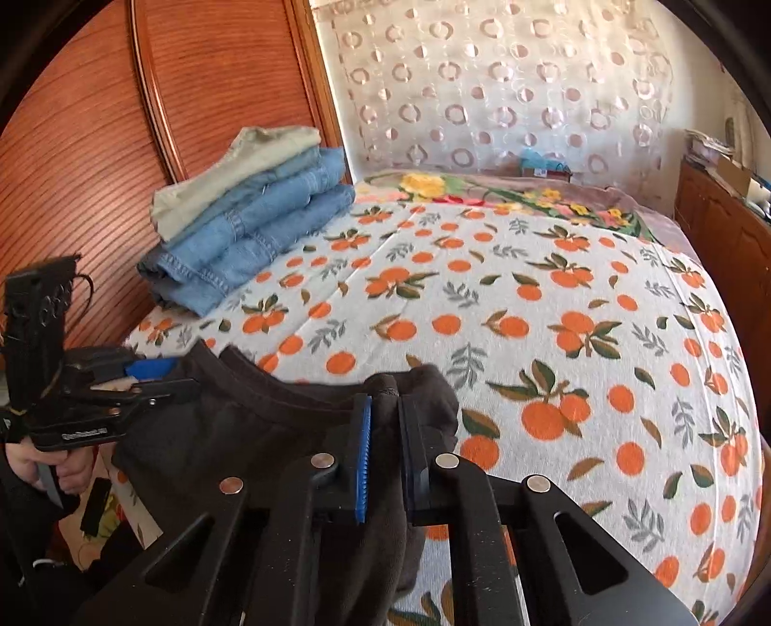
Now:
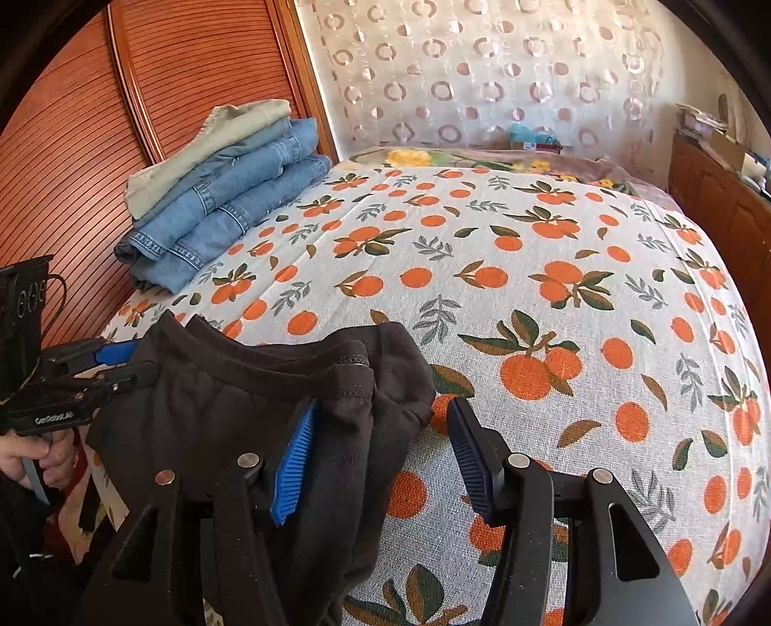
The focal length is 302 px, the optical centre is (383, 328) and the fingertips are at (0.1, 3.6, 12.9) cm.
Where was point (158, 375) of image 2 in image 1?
[197, 395]
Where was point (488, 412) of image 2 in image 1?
[511, 451]
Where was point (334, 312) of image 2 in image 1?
[371, 354]
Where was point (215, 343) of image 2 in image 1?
[255, 377]
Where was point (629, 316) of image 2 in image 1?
[634, 363]
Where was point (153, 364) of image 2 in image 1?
[197, 382]
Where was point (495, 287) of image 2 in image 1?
[517, 336]
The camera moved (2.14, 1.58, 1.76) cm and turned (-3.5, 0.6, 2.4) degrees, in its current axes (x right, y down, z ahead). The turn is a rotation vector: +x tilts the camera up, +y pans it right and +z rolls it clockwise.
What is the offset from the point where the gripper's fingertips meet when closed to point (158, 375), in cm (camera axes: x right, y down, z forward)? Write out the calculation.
Same point in image 1: (197, 395)
Lens distortion: too large to triangulate
Depth: about 15.8 cm
Right of the camera: about -15.0 cm
Down from the camera: about 3.1 cm
From the fingertips = (right, down, depth) - fingertips = (-15.0, 3.1, 15.8) - (0.1, 3.6, 12.9) = (-15.1, -0.5, 2.9) cm
Between the fingers? no
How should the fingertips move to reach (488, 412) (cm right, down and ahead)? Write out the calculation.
Same point in image 1: (511, 451)
Lens distortion: too large to triangulate
Depth: about 12.7 cm
Right of the camera: about 4.8 cm
Down from the camera: about 3.8 cm
From the fingertips = (right, down, depth) - fingertips = (4.8, 3.8, 12.7) - (0.1, 3.6, 12.9) = (4.7, 0.2, -0.2) cm
Between the fingers? maybe
